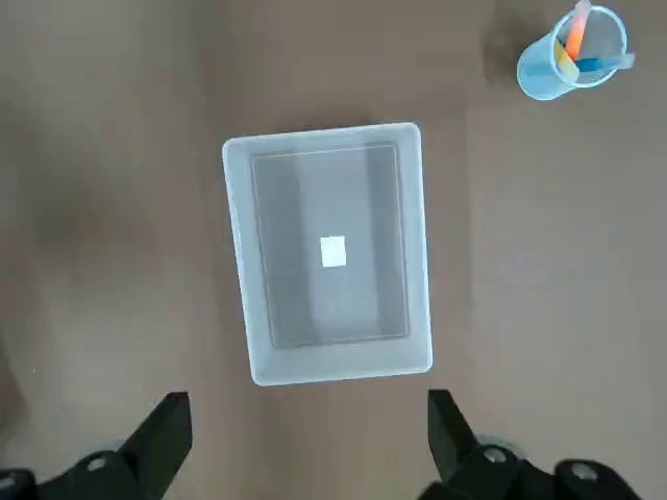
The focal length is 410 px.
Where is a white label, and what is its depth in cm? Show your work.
Location: (331, 245)
Endpoints: (332, 237), (334, 266)
Apparent span = sqrt((334 - 332)^2 + (266 - 237)^2) = 29 px
Real span: about 4.4 cm
Depth = focal length * real span / apparent span = 410 * 4.4 / 29 = 62.2 cm
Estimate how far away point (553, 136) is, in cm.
57.8
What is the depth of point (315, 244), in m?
0.607
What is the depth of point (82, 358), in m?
0.639
